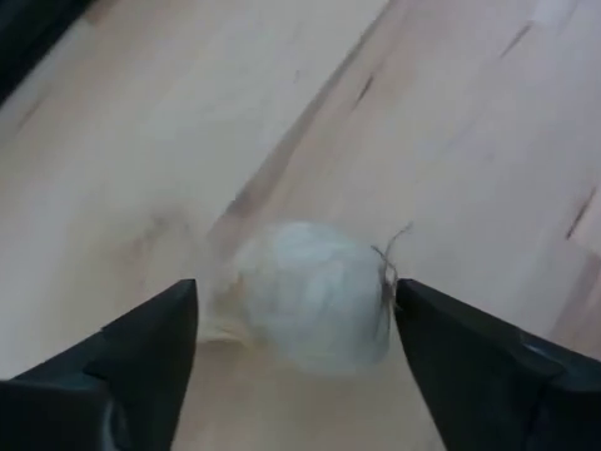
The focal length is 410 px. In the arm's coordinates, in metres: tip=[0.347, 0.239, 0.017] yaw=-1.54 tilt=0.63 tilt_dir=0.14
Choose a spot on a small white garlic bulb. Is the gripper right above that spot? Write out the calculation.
Small white garlic bulb: pixel (308, 295)
Where the gripper would land: (296, 300)
Error right in the image: about 0.003 m
Error up in the image: about 0.000 m
Image right, in the arm's axes = (cos(yaw), sin(yaw)) = (cos(-1.54), sin(-1.54)) = (0.031, -1.000)
Image up, in the arm's axes = (-sin(yaw), cos(yaw)) = (1.000, 0.031)
Move = error right * image right + error up * image up = 0.003 * (0.031, -1.000) + 0.000 * (1.000, 0.031) = (0.000, -0.003) m
New position = tip + move = (0.347, 0.239) + (0.000, -0.003) = (0.347, 0.236) m
Length of the move = sqrt(0.000^2 + (-0.003)^2) = 0.003 m
Lined up (within 0.02 m)? 0.003 < 0.02, so yes
